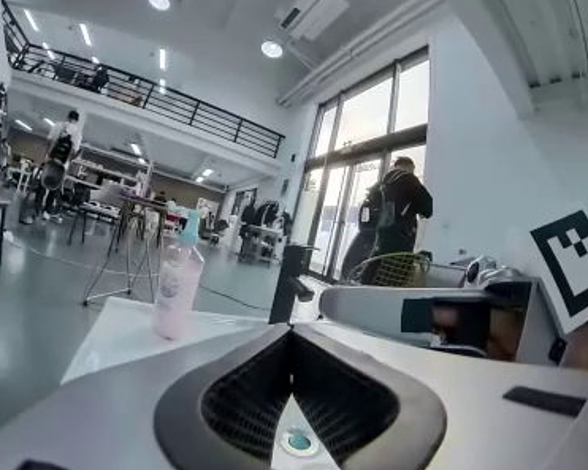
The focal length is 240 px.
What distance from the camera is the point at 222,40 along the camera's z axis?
16.926 feet

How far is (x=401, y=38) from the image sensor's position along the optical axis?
320.5 cm

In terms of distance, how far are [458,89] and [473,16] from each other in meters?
1.65

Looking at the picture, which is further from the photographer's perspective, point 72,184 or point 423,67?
point 72,184

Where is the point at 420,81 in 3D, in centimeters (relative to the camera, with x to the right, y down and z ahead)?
(213.6, -250.3, 323.7)

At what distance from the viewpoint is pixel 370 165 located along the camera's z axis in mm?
4018

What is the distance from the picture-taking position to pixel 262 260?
4.98 metres

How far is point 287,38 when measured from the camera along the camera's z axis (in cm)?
478.5

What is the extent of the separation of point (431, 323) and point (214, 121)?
6720mm

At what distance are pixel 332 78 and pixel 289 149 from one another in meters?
2.14

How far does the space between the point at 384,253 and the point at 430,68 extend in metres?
2.97

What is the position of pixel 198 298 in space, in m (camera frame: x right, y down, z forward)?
(-0.781, 0.536, 1.900)

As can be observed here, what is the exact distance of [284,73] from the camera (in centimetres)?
600.6

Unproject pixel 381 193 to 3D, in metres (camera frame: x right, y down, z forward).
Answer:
(0.716, -0.330, 1.884)

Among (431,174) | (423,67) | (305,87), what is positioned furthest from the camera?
(305,87)

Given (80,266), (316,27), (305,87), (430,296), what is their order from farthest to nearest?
(305,87) > (316,27) > (80,266) > (430,296)

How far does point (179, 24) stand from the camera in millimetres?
4568

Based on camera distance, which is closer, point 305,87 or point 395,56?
point 395,56

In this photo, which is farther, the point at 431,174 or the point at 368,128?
the point at 368,128

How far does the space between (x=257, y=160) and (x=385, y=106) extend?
3.55 m

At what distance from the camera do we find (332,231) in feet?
14.83

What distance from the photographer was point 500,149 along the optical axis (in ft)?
6.28

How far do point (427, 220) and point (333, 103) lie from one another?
13.681 feet
